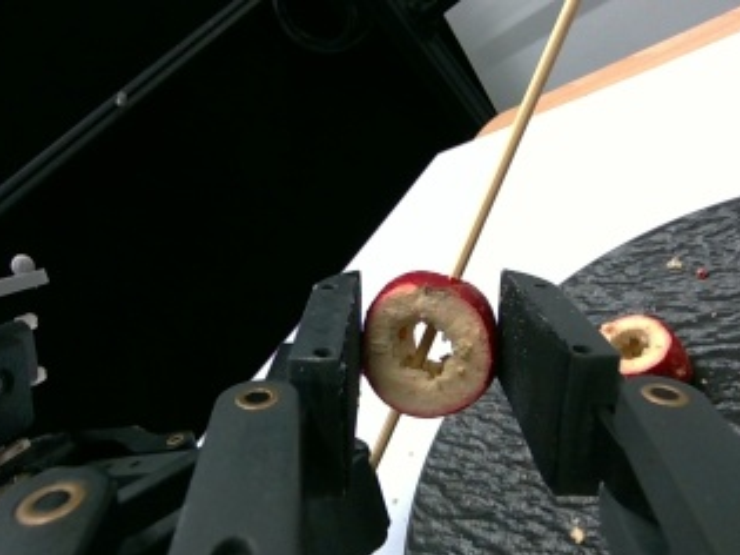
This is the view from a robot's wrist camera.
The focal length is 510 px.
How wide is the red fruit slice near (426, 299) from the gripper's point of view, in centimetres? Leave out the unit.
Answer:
2.2
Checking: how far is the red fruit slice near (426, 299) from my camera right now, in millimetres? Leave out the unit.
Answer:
86
